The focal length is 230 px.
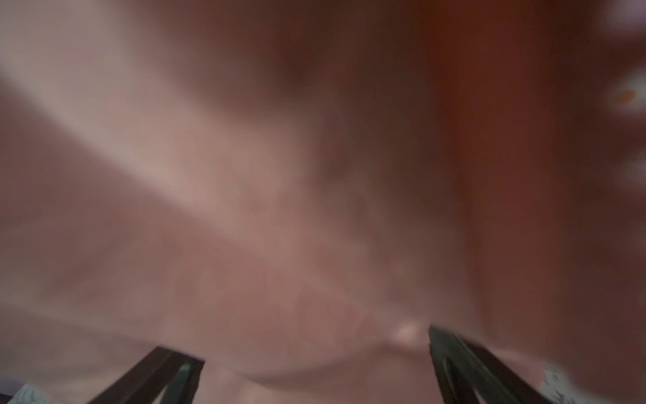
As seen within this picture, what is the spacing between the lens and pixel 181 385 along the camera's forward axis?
80mm

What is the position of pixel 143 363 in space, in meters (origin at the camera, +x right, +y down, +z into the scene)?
(-0.052, 0.046, 0.067)

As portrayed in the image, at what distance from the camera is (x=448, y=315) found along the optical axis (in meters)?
0.18

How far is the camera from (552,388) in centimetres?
19.2

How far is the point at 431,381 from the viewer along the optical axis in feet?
0.59

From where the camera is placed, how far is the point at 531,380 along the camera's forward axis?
0.19 metres

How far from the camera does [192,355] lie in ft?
0.28

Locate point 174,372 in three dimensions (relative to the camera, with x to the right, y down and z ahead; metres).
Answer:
(-0.048, 0.054, 0.075)

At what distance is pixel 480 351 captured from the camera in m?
0.07

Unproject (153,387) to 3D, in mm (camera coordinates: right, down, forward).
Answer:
(-48, 51, 65)

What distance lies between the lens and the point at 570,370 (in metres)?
0.18

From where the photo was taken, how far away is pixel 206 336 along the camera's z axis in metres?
0.17
